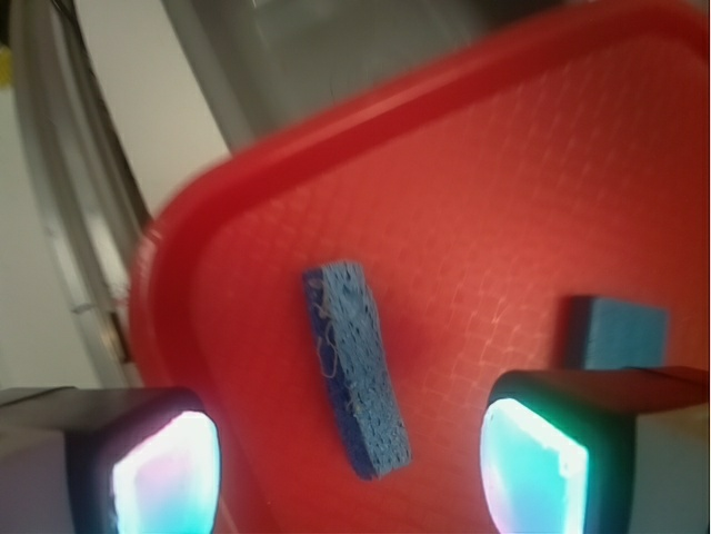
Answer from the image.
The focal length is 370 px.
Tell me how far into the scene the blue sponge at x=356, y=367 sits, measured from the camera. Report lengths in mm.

About 127 mm.

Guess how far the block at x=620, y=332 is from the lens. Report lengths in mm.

Somewhere near 126 mm.

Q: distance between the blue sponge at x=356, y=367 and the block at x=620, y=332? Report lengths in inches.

approx 3.8 in

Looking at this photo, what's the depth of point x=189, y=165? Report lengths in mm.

Approximately 158 mm.

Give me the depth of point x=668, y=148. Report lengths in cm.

The depth is 14.0 cm.

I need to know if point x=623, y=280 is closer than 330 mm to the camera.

Yes

